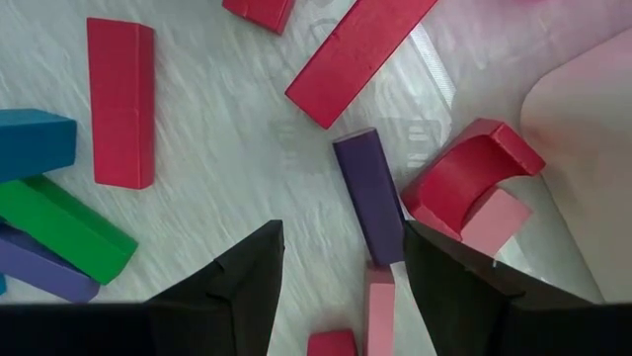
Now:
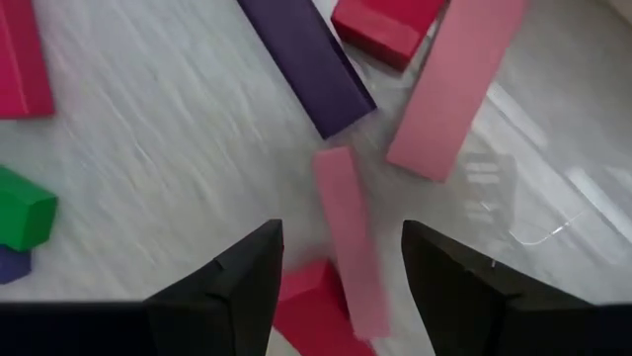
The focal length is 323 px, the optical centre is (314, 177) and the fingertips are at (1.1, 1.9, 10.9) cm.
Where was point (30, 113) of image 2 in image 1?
[142, 190]
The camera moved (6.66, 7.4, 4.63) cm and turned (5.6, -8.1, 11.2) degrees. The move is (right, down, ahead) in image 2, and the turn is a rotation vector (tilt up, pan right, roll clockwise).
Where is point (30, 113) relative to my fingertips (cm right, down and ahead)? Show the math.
In image 1: (142, 190)
Lens distortion: small
Corrected for the turn = (142, 190) rotated by (-5.6, 8.1, -11.2) degrees = (203, 247)
Parallax in x = 203 - 30 = 173 px
Pixels from centre = 203 - 314 = -111 px
Depth = (focal length × move right - pixels from centre × move ahead) / parallax = (323 × 6.66 - (-111) × 4.63) / 173 = (2151.18 - (-513.93)) / 173 = 2665.11 / 173 = 15.4 cm
Right of the camera ≈ -13.8 cm
Down from the camera ≈ -3.1 cm
Offset = (right, down, depth) - fingertips = (-13.8, -3.1, 15.4) - (1.1, 1.9, 10.9) = (-14.9, -5.0, 4.5) cm
Would closing now pinch that exact spot? no
